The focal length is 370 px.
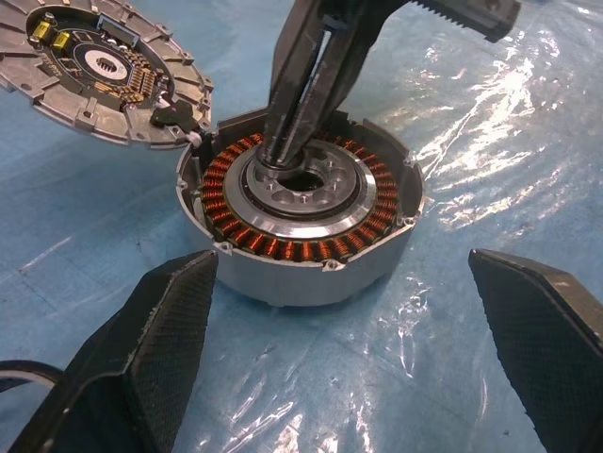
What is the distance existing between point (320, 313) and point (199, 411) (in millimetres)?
52

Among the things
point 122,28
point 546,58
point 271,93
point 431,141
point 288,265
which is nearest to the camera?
point 288,265

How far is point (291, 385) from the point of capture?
0.121 m

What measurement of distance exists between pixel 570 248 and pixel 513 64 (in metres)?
0.206

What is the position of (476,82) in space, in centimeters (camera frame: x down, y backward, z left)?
(-11.0, -27.9, -13.2)

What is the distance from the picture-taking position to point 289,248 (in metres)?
0.125

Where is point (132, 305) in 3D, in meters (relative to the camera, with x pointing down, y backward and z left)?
(0.015, -0.070, 0.032)

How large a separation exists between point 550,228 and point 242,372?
158 millimetres

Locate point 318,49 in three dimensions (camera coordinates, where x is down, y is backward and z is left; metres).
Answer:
(-0.064, -0.134, -0.006)

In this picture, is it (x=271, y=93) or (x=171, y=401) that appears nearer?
(x=171, y=401)

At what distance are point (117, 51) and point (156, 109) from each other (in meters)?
0.035

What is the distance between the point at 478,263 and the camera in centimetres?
9.4

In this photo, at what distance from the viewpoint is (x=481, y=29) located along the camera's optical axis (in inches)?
5.32

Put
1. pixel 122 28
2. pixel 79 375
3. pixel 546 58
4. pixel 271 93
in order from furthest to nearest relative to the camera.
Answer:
pixel 546 58, pixel 122 28, pixel 271 93, pixel 79 375

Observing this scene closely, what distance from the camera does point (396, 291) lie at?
14.8 cm

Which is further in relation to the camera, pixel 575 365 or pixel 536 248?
pixel 536 248

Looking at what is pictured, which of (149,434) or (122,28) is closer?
(149,434)

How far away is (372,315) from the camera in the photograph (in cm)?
14.0

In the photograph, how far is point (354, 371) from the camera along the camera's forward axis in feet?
0.410

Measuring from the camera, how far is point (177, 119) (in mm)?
149

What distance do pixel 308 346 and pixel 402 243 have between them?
49 mm

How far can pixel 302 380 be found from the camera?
0.122 m
